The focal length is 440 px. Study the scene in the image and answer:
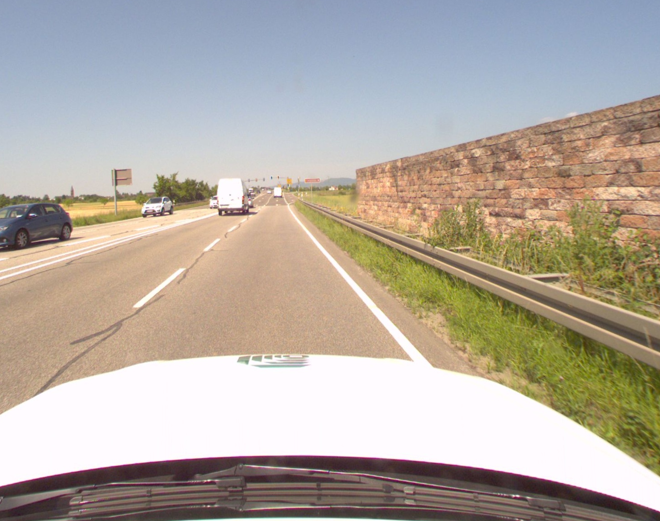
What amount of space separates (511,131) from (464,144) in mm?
1438

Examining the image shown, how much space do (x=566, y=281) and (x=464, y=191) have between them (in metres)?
5.40

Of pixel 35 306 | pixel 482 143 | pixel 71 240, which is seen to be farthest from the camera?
pixel 71 240

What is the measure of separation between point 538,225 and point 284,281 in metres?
3.93

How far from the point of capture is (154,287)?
23.6 ft

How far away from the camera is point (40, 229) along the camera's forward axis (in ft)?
44.8

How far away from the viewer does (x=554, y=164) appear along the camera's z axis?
21.5 feet

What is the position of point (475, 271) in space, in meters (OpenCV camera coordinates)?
(1.60, 0.09, 5.38)

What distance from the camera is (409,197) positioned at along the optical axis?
1222cm

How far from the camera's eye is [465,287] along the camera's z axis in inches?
221

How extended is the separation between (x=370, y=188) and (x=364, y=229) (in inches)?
187

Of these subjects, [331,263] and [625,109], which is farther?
[331,263]

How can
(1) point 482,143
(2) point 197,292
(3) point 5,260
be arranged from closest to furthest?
1. (2) point 197,292
2. (1) point 482,143
3. (3) point 5,260

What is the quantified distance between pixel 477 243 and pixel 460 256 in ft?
3.93

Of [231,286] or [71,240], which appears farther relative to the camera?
[71,240]

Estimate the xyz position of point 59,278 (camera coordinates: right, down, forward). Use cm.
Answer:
(-524, 37, 802)

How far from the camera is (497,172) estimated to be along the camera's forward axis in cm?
796

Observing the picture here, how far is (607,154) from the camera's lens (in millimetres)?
5654

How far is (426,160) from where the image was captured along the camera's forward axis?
1079 centimetres

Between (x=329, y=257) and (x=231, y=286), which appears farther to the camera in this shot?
(x=329, y=257)

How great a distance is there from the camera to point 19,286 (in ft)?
23.5

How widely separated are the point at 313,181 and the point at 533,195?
37.1m

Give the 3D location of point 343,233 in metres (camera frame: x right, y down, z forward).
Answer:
(0.33, -0.85, 13.79)
